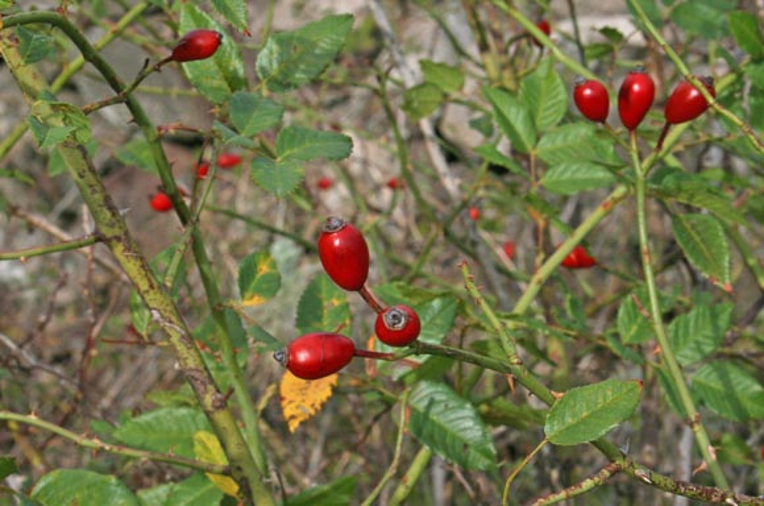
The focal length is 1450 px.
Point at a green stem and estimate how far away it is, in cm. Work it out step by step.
Pixel: (661, 328)
Opposite edges: (630, 133), (717, 484)
Span in pixels = sqrt((717 - 630)^2 + (484 - 133)^2) = 362 px
Actual span ≈ 10.8 cm
Distance from the camera = focal length * actual span / span in pixels = 1450 * 10.8 / 362 = 43.3 cm
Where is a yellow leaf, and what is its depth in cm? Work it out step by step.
Pixel: (214, 456)
Opposite edges: (199, 431), (232, 496)
Span in pixels = sqrt((232 - 199)^2 + (496 - 431)^2) = 73 px
Actual span ≈ 2.3 cm
Distance from the camera = focal length * actual span / span in pixels = 1450 * 2.3 / 73 = 45.7 cm
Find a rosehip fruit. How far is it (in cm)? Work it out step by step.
Pixel: (316, 355)
Opposite edges: (278, 361), (354, 348)
Span in pixels = sqrt((354 - 278)^2 + (361 - 348)^2) = 77 px
Actual span ≈ 1.8 cm
Distance from the camera = focal length * actual span / span in pixels = 1450 * 1.8 / 77 = 33.9 cm
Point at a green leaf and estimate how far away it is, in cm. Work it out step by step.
Pixel: (592, 411)
Opposite edges: (544, 432), (640, 386)
Span in pixels = sqrt((640 - 544)^2 + (432 - 386)^2) = 106 px
Actual span ≈ 2.6 cm
Distance from the camera = focal length * actual span / span in pixels = 1450 * 2.6 / 106 = 35.6 cm
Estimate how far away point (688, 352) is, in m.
0.504
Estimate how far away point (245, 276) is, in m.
0.469
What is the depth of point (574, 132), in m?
0.532
